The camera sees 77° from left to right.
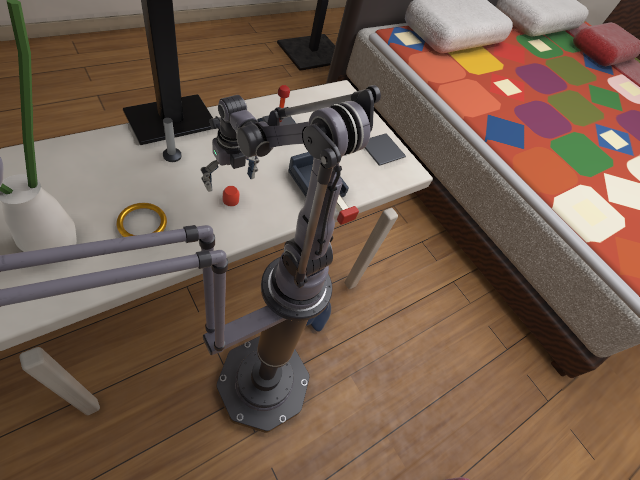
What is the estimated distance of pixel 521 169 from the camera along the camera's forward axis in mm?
1833

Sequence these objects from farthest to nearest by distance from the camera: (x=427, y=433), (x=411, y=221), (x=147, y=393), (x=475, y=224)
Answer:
(x=411, y=221), (x=475, y=224), (x=427, y=433), (x=147, y=393)

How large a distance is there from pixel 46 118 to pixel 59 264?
1.73 meters

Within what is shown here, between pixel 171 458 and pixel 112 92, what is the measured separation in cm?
207.0

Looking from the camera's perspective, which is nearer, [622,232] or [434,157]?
[622,232]

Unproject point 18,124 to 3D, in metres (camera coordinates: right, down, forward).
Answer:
(-1.616, -0.619, 2.148)

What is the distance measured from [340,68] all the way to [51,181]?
2002 millimetres

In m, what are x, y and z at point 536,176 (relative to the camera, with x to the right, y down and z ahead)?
(0.987, -0.289, 1.827)

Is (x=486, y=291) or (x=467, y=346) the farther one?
(x=486, y=291)

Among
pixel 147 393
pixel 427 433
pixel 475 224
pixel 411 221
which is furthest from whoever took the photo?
pixel 411 221

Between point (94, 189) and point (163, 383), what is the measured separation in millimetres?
887

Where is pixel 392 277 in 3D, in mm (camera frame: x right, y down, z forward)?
(380, 196, 2098)

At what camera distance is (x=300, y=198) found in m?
1.18

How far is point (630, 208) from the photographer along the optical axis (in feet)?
6.03

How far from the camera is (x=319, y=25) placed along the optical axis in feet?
9.48

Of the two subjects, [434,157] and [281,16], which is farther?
[281,16]

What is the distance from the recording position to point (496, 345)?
2.00m

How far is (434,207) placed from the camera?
2290 millimetres

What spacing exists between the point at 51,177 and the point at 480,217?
6.016 feet

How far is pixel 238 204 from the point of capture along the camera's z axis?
112.2 centimetres

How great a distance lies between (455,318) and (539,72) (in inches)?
61.64

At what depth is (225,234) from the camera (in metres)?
1.06

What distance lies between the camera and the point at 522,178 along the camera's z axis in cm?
181.8
